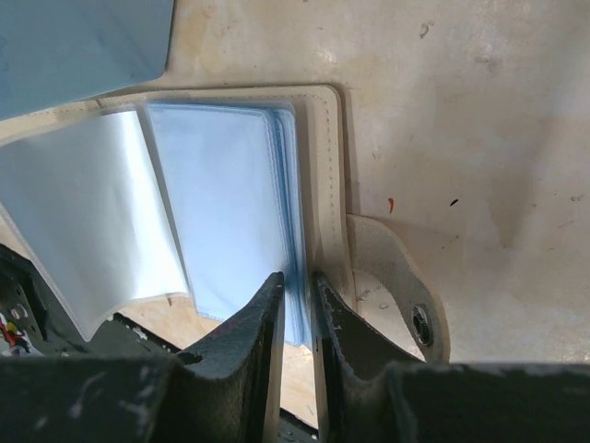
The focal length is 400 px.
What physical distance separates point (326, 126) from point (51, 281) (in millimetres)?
126

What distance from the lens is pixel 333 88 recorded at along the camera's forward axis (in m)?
0.117

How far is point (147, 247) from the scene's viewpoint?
185mm

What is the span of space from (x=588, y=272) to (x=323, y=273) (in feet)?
0.252

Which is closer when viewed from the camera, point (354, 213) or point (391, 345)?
point (391, 345)

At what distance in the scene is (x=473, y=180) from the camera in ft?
0.347

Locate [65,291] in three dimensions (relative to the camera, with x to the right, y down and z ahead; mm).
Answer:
(-95, 29, 167)

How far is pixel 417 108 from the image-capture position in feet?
0.348

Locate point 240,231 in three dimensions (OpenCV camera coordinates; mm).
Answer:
(-20, 4, 151)

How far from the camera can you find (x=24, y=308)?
0.341 metres

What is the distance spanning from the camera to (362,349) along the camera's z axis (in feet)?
0.256

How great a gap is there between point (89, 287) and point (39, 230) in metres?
0.036

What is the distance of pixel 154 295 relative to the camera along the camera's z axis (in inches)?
7.75

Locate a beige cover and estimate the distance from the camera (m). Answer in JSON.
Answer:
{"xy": [328, 166], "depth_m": 0.123}

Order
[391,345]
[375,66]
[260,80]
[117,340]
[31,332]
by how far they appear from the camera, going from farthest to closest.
[31,332], [117,340], [260,80], [375,66], [391,345]

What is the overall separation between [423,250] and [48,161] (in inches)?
5.42

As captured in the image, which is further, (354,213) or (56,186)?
(56,186)

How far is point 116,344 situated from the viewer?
28.7cm
